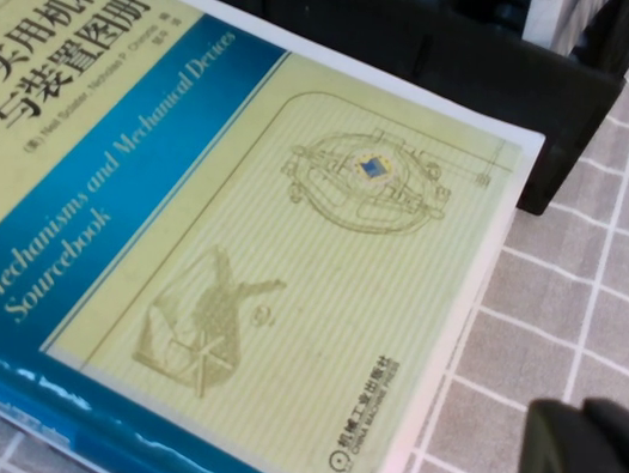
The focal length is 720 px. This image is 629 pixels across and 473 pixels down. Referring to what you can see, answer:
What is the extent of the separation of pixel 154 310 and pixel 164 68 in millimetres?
117

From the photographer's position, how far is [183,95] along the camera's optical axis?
0.308 metres

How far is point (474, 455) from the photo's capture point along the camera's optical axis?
0.994 ft

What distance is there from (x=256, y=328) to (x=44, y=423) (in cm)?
7.7

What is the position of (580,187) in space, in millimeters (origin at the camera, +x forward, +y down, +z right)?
(397, -26, 142)

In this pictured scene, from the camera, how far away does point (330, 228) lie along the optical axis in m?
0.280

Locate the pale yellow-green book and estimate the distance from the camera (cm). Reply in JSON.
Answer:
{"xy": [208, 230], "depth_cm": 27.2}

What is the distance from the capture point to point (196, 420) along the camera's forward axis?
0.764 feet

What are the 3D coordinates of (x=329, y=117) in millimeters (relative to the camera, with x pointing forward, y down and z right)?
(311, -50, 6)

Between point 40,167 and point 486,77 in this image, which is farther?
point 486,77

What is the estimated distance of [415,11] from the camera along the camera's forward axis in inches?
12.87

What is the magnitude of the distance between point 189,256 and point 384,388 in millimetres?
85

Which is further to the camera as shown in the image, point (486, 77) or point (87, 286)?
point (486, 77)

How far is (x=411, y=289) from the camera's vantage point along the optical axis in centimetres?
27.0

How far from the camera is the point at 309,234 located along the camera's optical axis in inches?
10.90

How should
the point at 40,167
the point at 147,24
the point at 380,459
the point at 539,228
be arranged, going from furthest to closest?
1. the point at 539,228
2. the point at 147,24
3. the point at 40,167
4. the point at 380,459

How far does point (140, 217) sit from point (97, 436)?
8.2 centimetres

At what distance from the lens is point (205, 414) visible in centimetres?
23.4
